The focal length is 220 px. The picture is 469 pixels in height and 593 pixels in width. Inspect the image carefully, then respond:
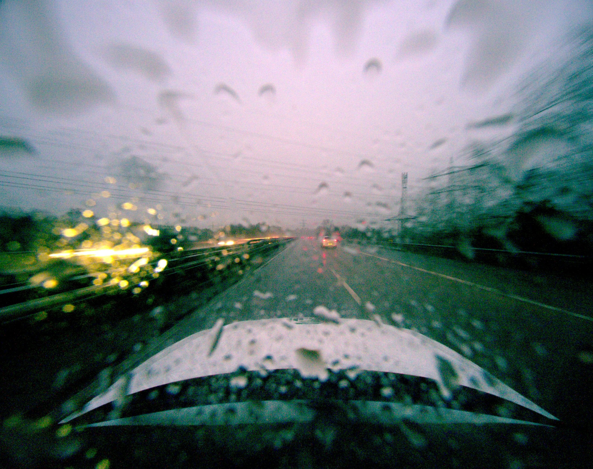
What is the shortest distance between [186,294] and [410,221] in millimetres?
27860

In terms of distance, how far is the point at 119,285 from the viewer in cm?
604

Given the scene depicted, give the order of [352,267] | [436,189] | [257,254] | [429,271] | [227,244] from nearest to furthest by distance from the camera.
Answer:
[429,271] → [352,267] → [257,254] → [436,189] → [227,244]

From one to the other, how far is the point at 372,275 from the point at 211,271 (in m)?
6.04

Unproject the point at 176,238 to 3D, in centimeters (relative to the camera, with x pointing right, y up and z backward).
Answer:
(-279, -11, -501)

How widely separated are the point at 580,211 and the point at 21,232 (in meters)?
38.1

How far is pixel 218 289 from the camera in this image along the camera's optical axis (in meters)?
6.32

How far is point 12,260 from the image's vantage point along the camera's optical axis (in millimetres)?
15391

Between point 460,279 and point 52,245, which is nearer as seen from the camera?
point 460,279

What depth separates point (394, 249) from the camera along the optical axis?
22083mm

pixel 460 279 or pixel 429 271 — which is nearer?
pixel 460 279

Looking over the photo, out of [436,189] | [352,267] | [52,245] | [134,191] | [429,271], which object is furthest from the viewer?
[436,189]

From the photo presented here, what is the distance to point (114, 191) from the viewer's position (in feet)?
15.3

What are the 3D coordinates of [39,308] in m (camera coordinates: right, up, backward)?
(-4.74, -1.36, -4.04)

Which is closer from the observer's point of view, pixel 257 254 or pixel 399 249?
pixel 257 254

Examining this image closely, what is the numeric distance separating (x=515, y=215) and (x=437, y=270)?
560 inches

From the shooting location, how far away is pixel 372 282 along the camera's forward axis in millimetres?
7083

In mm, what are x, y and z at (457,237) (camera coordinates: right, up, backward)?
(15501, -453, -21891)

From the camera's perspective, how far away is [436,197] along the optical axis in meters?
25.7

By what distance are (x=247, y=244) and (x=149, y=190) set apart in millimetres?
14137

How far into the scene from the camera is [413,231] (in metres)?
26.8

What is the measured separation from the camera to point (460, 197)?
71.4 ft

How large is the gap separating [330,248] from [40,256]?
2467 cm
